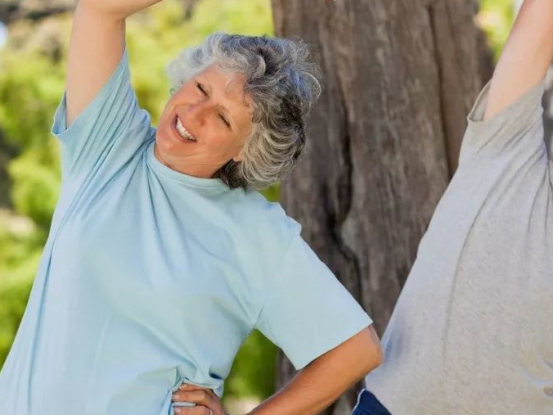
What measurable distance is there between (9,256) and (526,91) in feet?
26.0

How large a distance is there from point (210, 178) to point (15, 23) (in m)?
20.7

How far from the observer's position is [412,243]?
349cm

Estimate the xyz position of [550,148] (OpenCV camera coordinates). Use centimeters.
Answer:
(164, -35, 672)

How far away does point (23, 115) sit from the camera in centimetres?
1036

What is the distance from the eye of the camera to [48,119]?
10066 mm

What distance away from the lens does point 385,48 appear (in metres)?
3.47

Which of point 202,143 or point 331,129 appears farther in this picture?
point 331,129

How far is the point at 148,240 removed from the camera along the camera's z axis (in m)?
2.45

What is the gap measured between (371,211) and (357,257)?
15 centimetres

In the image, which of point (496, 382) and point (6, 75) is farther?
point (6, 75)

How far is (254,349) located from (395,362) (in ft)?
16.5

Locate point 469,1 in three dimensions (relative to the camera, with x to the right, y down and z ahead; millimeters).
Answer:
(637, -679, 3704)

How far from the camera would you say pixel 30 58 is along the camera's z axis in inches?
443

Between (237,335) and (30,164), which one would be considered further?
(30,164)

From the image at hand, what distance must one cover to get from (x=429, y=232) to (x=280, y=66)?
0.55m

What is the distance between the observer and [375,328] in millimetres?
3546

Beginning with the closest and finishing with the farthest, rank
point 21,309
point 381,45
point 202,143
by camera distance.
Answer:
1. point 202,143
2. point 381,45
3. point 21,309

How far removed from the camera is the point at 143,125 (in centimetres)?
266

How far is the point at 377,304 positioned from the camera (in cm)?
351

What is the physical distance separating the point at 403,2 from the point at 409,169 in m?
0.52

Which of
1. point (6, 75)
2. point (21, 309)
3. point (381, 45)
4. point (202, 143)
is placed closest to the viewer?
point (202, 143)

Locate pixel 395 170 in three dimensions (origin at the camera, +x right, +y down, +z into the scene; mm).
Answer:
(367, -113, 3487)
